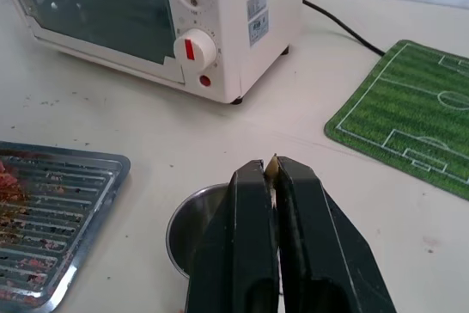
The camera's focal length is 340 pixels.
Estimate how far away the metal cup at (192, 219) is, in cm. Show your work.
Real span ≈ 4.5 cm
Edge pixels: (173, 263), (206, 187)
Span in the image = √((206 − 173)² + (263 − 187)²) = 83 px
Depth = focal length × real span / span in the image = 340 × 4.5 / 83 = 18.4 cm
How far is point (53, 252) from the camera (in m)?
0.254
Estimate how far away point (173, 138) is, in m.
0.348
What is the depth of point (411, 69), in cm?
41.8
